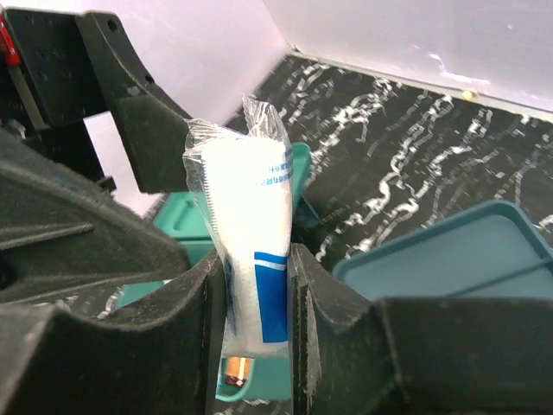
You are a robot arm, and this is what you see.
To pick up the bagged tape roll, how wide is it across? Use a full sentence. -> The width of the bagged tape roll is 1.0 in.
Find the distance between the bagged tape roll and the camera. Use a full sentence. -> The bagged tape roll sits 4.3 in from the camera.
